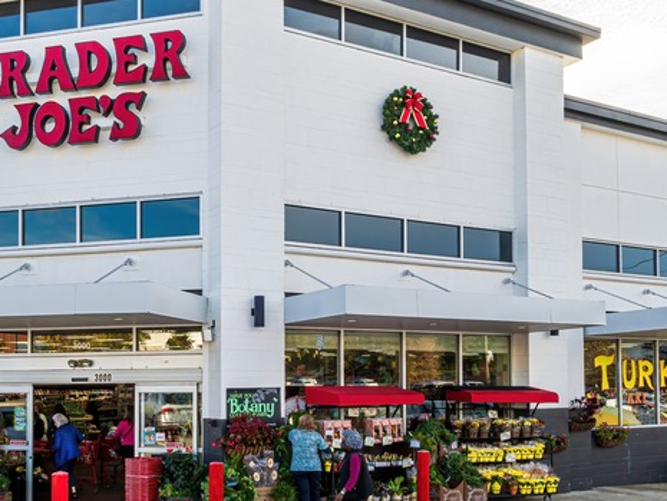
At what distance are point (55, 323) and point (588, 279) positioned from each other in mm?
11122

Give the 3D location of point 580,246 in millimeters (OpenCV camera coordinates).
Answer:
(5187, -90, 19575)

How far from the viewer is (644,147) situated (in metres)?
21.4

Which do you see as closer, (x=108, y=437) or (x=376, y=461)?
(x=376, y=461)

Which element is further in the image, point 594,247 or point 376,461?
point 594,247

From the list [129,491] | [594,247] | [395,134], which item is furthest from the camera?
[594,247]

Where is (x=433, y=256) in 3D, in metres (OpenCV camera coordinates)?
(1.90, 0.11, 17.64)

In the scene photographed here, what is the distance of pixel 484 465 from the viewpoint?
16542 millimetres

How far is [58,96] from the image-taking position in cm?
1600

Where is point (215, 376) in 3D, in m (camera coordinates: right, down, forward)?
(-1.87, 2.01, 14.88)

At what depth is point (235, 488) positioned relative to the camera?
45.0ft

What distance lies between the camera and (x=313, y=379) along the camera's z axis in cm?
1613

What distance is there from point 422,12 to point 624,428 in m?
9.53

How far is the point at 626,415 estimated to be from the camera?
20.2 meters

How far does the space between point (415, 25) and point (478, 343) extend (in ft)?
20.7

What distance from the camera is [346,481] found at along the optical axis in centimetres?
1266

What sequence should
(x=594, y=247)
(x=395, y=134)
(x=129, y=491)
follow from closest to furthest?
(x=129, y=491) < (x=395, y=134) < (x=594, y=247)

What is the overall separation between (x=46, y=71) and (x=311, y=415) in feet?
24.0

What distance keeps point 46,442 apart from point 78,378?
9.10 ft

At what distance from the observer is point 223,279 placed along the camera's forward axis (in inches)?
587

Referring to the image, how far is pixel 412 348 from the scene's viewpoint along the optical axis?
17380 mm

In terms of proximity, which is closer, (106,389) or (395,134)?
(395,134)

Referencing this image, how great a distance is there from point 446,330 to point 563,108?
5489 mm
